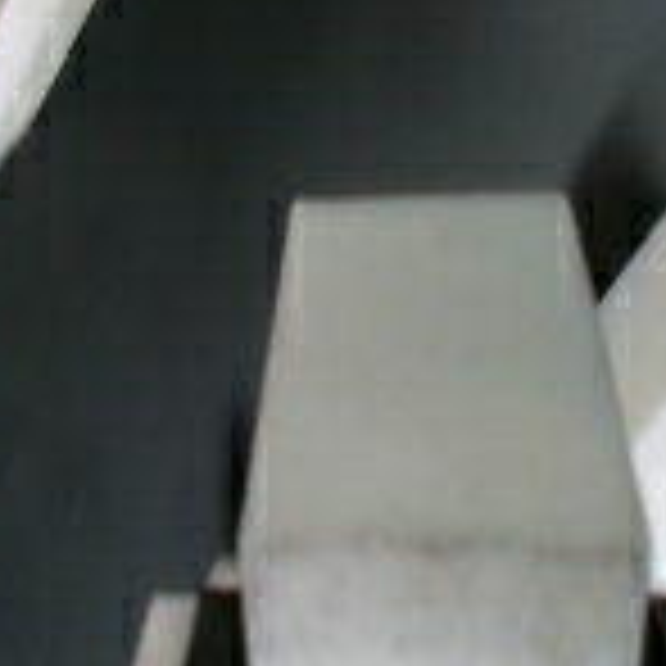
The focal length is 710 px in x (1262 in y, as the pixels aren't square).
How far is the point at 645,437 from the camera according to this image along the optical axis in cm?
14.0

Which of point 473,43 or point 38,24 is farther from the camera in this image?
point 473,43

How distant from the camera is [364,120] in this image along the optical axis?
154 millimetres

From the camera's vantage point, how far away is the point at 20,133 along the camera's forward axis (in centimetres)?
16.3

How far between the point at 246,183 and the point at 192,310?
23 mm

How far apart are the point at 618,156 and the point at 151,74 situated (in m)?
0.102

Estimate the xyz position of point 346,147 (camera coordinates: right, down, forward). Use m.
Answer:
(0.003, -0.023, 0.157)

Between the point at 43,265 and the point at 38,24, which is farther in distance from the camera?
the point at 43,265

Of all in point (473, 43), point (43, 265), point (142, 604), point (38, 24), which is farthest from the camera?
point (142, 604)

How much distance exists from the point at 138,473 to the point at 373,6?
89 mm

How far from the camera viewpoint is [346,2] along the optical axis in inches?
5.83

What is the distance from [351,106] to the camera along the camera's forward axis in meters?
0.154

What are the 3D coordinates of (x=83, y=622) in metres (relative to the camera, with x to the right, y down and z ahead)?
(-0.066, 0.043, 0.198)

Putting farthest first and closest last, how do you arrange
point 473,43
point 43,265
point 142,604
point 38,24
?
point 142,604 → point 43,265 → point 473,43 → point 38,24

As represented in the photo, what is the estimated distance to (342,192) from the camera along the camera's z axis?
0.159 metres

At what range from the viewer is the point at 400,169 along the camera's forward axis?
6.18 inches

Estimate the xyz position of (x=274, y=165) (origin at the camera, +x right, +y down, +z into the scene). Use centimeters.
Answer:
(-1.3, -2.1, 15.9)

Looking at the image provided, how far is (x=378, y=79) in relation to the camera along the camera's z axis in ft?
0.498

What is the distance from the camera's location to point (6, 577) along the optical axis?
7.73 inches

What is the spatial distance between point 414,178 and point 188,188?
0.167 feet

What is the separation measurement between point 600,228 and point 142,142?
0.102m

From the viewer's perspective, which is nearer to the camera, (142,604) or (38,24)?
(38,24)
